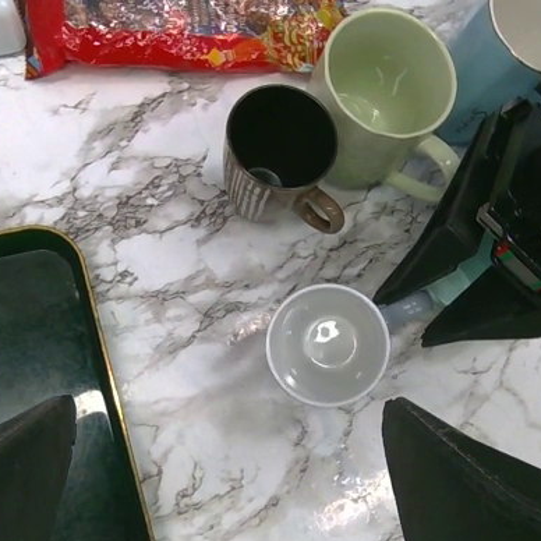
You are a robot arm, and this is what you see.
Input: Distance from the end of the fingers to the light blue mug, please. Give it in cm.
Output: 32
